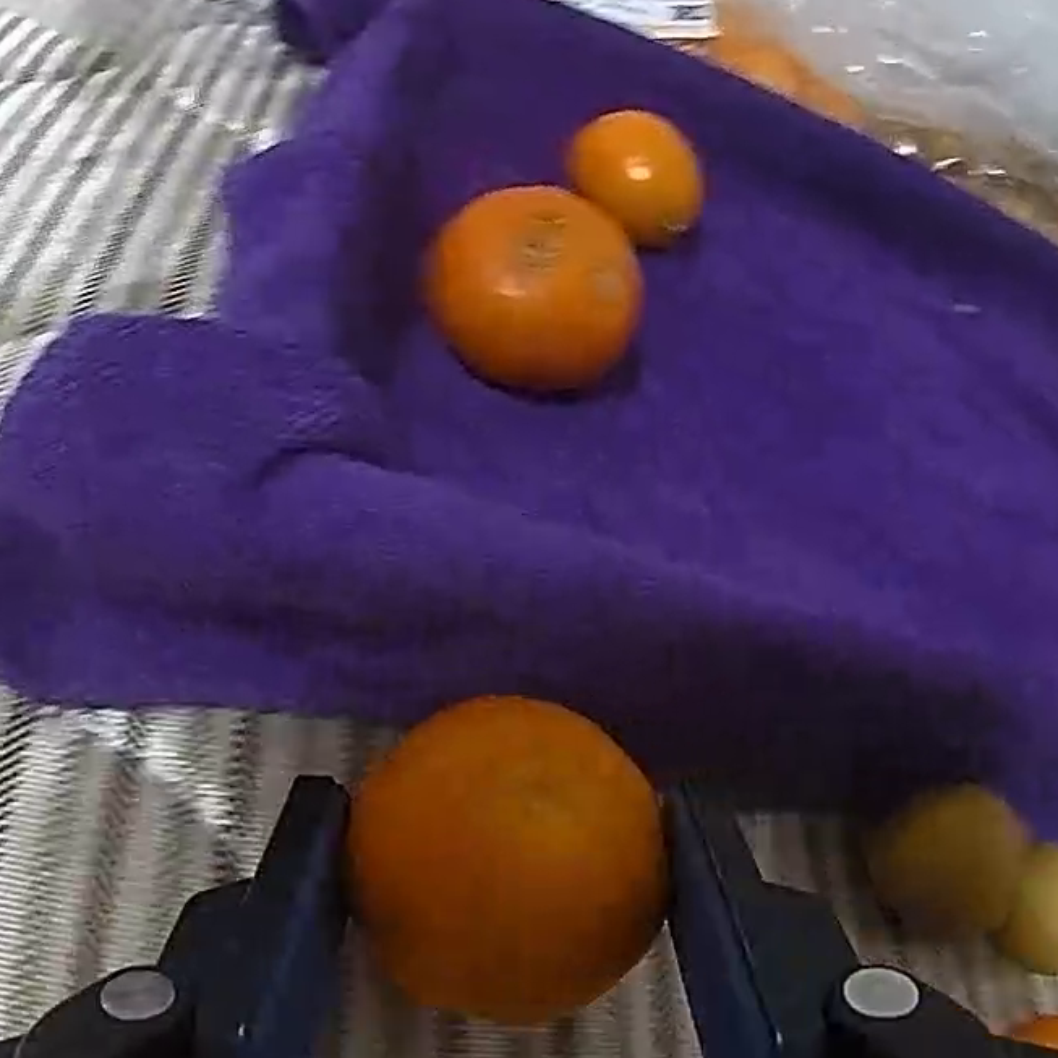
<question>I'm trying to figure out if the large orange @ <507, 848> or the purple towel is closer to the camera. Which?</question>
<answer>the large orange</answer>
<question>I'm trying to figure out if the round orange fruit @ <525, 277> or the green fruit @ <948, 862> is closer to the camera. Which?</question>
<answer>the green fruit</answer>
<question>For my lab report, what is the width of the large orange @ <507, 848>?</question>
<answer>35 mm</answer>
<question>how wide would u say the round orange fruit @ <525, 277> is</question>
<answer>40 mm</answer>
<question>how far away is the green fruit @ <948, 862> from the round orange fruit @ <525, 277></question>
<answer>121 mm</answer>
